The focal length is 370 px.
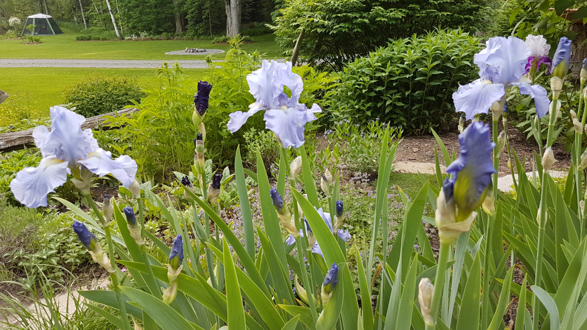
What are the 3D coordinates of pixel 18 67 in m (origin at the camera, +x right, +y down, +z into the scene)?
(-11.56, -4.10, 15.38)

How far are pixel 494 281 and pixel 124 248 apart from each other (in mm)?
1888

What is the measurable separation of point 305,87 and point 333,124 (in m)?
1.50

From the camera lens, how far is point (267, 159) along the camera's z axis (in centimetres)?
365

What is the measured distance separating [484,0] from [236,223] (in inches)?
243

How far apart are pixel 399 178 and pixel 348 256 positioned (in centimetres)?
156

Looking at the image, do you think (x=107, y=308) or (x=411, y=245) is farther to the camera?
(x=107, y=308)

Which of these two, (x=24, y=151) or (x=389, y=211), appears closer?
(x=389, y=211)

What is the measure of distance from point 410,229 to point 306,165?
1.09 ft

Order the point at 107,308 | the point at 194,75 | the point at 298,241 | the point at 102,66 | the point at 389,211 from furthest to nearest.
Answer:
1. the point at 102,66
2. the point at 194,75
3. the point at 389,211
4. the point at 107,308
5. the point at 298,241

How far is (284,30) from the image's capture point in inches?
251

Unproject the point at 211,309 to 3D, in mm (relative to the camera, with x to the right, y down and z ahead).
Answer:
(-202, 354, 898)

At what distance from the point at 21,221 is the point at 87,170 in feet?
8.31

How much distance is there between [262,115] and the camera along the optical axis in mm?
3971

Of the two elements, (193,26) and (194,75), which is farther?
(193,26)

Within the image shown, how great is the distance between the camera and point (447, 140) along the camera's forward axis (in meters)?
4.47

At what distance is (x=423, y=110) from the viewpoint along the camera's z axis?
4.54 meters

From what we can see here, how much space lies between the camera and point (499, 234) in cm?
122

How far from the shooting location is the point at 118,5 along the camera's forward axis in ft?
86.7

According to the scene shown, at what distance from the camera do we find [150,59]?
16.8 meters

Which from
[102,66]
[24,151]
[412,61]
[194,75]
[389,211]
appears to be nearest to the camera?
[389,211]

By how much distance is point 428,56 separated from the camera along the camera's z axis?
14.8 ft

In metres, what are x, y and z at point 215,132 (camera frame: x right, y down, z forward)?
(-0.78, -0.33, 3.65)
